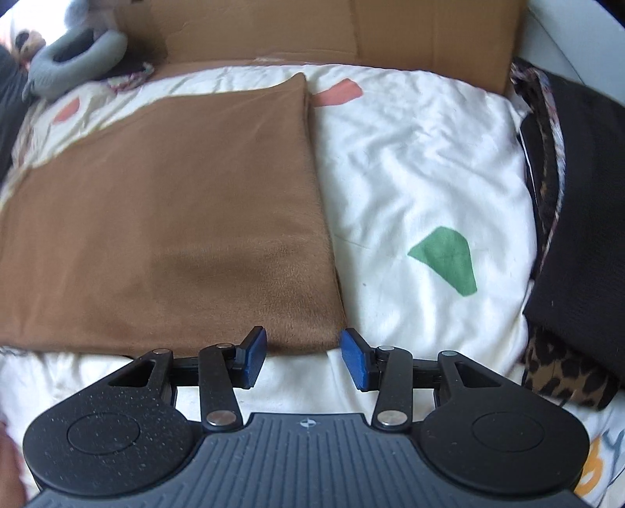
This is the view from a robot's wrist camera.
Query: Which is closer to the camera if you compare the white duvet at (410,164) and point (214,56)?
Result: white duvet at (410,164)
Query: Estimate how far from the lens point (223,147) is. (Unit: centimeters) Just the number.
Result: 26.4
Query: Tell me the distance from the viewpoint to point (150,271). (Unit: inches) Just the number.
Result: 8.1
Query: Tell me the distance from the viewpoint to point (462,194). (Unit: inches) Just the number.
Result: 8.6
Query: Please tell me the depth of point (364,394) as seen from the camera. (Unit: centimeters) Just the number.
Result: 16.1
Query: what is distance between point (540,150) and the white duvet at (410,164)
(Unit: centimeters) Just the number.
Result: 13.8
